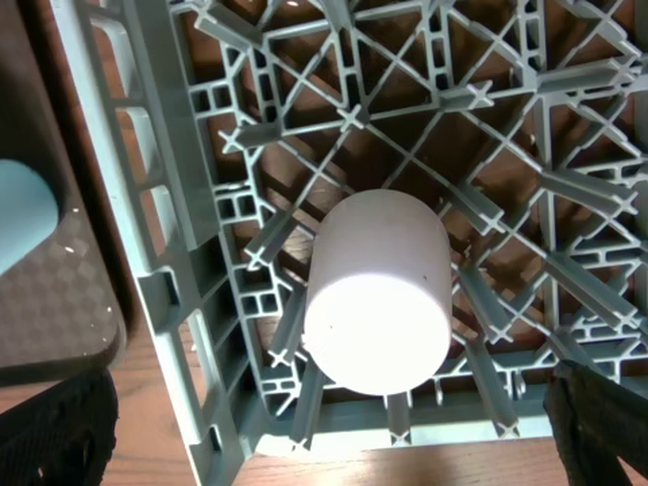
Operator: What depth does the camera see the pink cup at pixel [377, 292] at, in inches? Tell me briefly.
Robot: The range from the camera to the pink cup at pixel [377, 292] is 6.4 inches.
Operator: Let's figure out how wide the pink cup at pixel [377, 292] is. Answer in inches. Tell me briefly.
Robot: Measured across, the pink cup at pixel [377, 292] comes to 2.2 inches.
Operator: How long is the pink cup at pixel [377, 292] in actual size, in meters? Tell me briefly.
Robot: Tip to tip, the pink cup at pixel [377, 292] measures about 0.095 meters.
